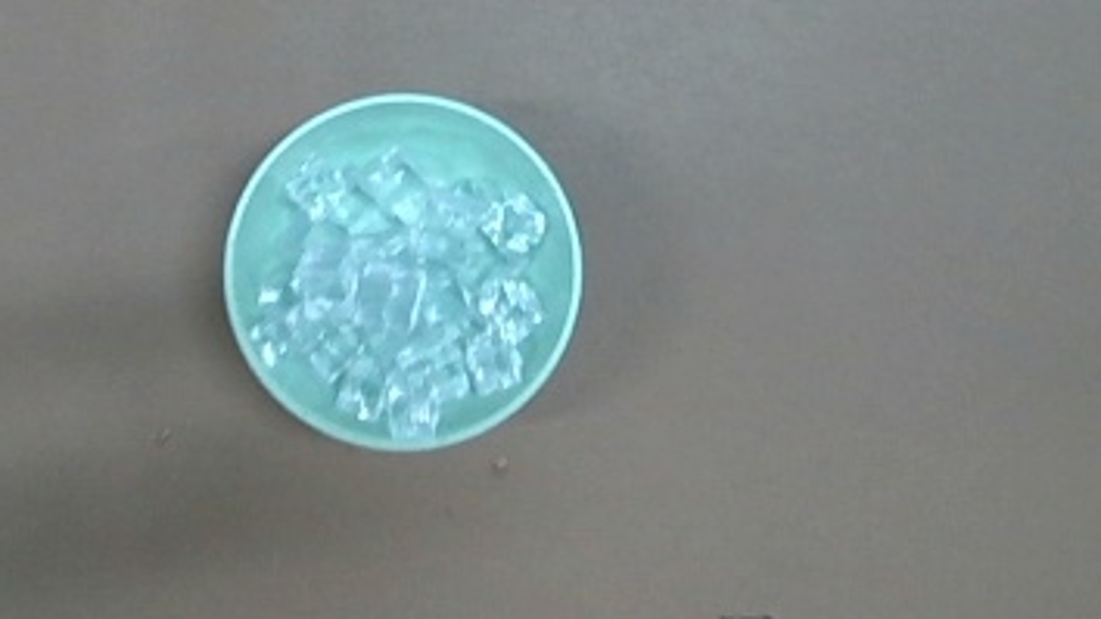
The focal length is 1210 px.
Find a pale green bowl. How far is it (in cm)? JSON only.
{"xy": [452, 141], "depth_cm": 47.3}
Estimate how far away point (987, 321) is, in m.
0.511
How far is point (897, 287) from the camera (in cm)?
50.9
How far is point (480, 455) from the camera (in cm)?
51.0
